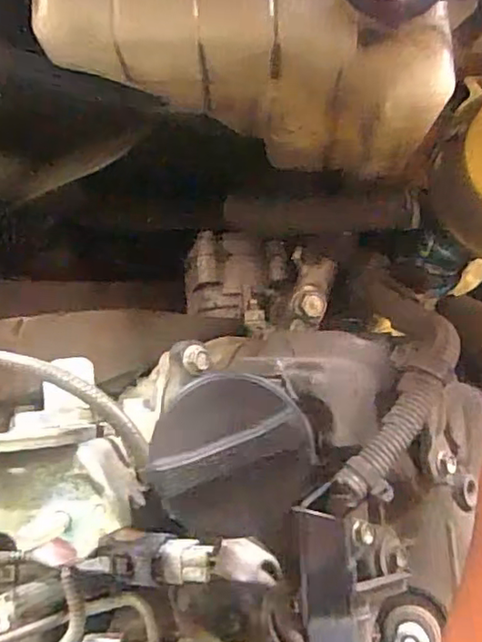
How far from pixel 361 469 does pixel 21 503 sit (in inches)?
5.76

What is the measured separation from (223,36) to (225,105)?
0.213ft

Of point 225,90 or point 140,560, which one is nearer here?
point 140,560

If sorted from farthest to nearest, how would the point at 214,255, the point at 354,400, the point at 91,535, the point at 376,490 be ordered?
the point at 214,255 → the point at 354,400 → the point at 376,490 → the point at 91,535

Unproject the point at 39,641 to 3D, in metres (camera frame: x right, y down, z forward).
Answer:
(-0.117, 0.187, 0.377)

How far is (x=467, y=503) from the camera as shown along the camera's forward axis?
361 millimetres

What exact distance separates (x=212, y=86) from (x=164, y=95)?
1.25 inches

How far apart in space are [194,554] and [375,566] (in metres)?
0.100

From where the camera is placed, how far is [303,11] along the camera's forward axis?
296mm

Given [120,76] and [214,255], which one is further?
[214,255]

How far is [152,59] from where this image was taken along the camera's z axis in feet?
1.018

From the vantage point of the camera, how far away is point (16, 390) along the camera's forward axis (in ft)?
1.117

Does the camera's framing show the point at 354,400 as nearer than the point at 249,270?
Yes

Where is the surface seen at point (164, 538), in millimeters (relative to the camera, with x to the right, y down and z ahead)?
(-36, 102, 299)

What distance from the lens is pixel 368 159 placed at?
0.375 meters

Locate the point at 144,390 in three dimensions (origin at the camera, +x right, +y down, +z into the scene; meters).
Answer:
(-0.052, 0.038, 0.340)

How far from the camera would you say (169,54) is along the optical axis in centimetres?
30.5

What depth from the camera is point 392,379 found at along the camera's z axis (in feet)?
1.061

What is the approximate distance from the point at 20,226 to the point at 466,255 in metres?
0.366

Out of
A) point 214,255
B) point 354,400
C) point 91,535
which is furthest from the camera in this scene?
point 214,255

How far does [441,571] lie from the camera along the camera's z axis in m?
0.349

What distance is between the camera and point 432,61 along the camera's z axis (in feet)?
0.947

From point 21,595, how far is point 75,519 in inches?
5.49
